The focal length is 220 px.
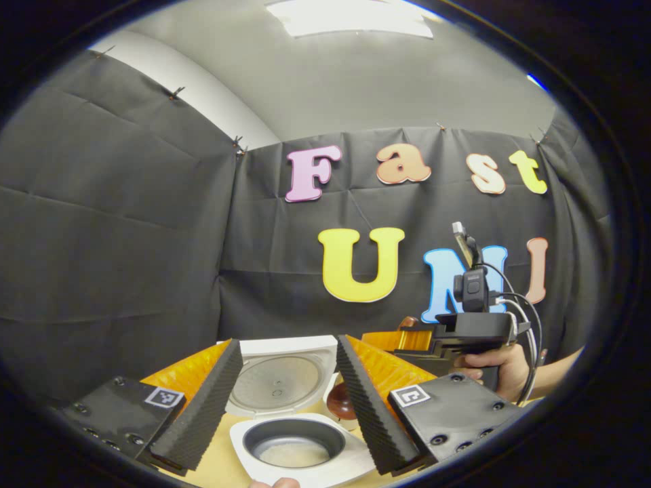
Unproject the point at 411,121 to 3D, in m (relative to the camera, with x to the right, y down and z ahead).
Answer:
(1.132, -1.666, 2.113)

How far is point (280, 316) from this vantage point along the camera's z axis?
2.912 ft

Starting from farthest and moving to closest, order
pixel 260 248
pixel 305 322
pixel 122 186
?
pixel 260 248
pixel 305 322
pixel 122 186

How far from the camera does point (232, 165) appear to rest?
3.782ft

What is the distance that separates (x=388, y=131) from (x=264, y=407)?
4.548ft

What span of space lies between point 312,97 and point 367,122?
765mm

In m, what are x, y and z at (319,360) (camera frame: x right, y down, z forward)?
(-0.003, 0.271, 0.386)

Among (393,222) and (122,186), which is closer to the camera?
(122,186)

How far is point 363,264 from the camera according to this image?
0.89 metres

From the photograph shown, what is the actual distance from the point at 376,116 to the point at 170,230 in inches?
99.79

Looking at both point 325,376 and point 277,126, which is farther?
point 277,126

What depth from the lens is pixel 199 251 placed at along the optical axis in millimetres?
865

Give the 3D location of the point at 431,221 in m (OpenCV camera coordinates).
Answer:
(0.447, -0.106, 0.825)

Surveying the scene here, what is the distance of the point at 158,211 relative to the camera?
652 millimetres

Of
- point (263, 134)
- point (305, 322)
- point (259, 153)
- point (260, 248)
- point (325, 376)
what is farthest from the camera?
point (263, 134)

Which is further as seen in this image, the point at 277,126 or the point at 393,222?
the point at 277,126

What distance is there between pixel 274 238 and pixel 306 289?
31.3cm

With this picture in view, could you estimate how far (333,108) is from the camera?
81.52 inches

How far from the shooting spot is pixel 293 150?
1.15 meters

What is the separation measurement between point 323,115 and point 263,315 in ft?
8.32

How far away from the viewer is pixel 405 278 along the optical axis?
2.669ft

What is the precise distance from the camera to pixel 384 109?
198.9 cm

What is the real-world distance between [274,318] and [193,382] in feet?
2.90
